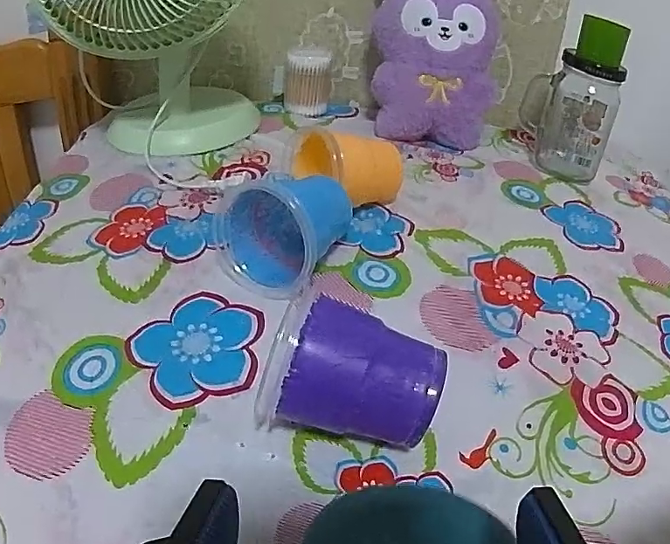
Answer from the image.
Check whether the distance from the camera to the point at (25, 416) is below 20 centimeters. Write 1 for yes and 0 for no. 0
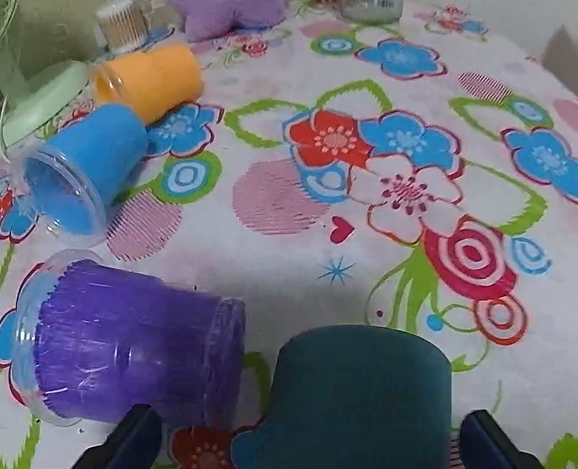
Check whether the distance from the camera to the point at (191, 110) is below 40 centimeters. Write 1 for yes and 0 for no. 1
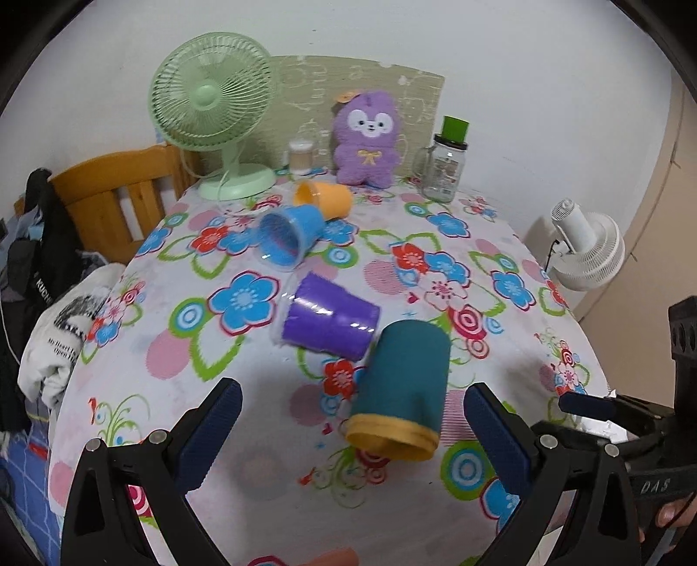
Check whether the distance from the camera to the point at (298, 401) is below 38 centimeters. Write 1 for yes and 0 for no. 1
